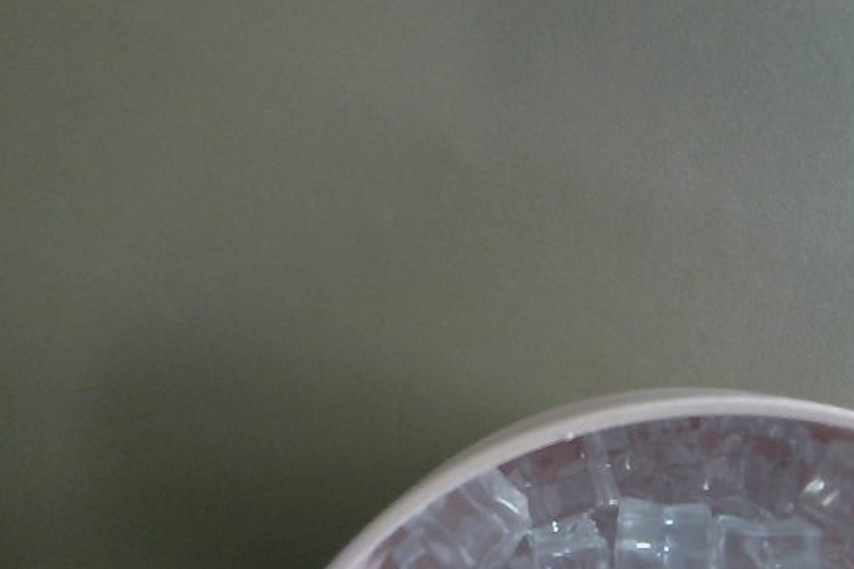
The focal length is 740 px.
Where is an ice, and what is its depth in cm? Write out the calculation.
Location: (663, 540)
Opposite edges: (616, 555), (709, 555)
Apparent size = 709 − 616 = 93 px
Actual size ≈ 2.3 cm
Depth = focal length × actual size ÷ apparent size = 740 × 2.3 ÷ 93 = 18.3 cm
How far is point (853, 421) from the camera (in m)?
0.14
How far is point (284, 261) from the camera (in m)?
0.23
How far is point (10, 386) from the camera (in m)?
0.24
